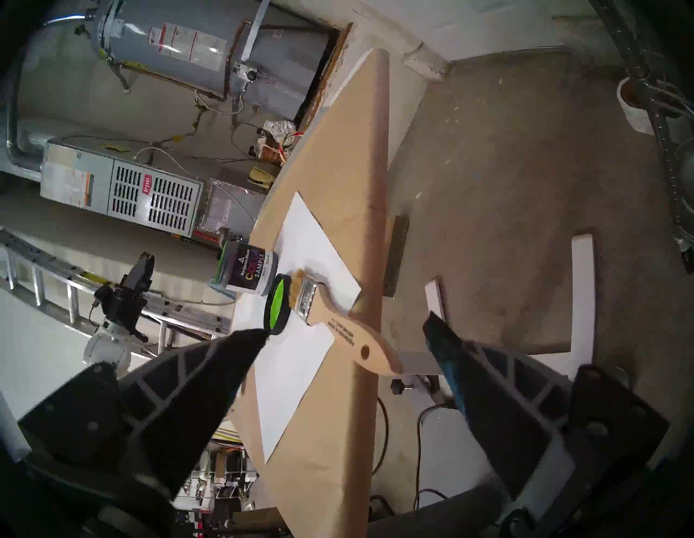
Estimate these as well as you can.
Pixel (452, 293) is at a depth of 101.3 centimetres.
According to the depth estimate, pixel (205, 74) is 137.0 centimetres from the camera.
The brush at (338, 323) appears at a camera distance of 16.8 centimetres.
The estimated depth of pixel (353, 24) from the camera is 127.0 centimetres.
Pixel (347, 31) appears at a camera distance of 131.7 centimetres.
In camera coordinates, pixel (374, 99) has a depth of 23.8 centimetres.
